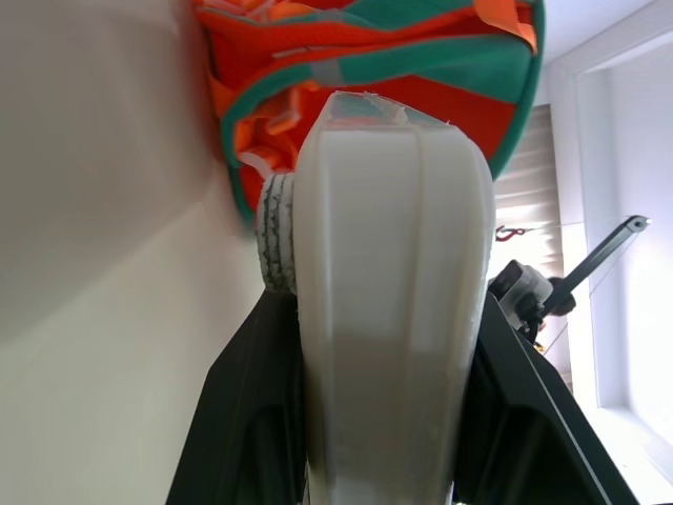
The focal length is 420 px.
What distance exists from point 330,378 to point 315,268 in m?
0.016

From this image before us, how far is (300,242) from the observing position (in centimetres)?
5.9

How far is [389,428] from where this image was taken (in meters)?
0.063

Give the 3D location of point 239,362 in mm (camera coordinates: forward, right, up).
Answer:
(61, -14, -16)

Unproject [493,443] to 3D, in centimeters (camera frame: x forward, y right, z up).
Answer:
(5.6, 2.2, -2.6)

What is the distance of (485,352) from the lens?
0.202ft

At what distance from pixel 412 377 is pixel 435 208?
2.5 cm

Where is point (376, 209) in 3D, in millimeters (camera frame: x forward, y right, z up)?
(58, 6, 6)

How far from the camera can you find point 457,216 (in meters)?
0.058

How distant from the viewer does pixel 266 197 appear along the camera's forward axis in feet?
0.225

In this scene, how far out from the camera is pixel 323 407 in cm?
6.2

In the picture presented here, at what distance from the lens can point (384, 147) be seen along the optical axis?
59 millimetres

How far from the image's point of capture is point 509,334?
0.213 ft

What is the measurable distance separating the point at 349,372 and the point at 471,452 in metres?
0.022

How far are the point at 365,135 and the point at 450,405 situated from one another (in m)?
0.042

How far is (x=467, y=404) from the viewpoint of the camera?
62 millimetres
